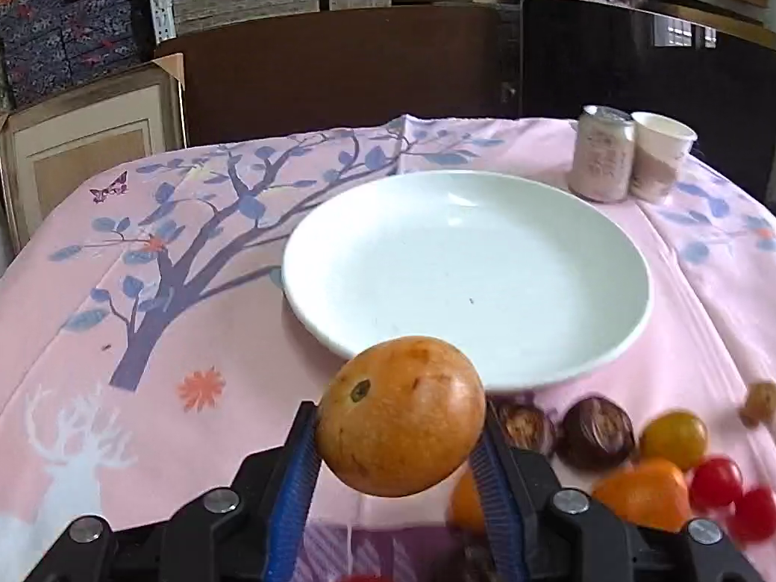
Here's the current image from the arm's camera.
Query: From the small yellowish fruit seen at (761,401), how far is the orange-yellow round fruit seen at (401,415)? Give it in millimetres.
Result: I get 249 mm.
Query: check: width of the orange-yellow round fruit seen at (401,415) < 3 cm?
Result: no
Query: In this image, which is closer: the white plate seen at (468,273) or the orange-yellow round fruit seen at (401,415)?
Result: The orange-yellow round fruit is nearer.
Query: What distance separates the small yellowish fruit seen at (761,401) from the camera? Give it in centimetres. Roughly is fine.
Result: I'd estimate 21 cm.
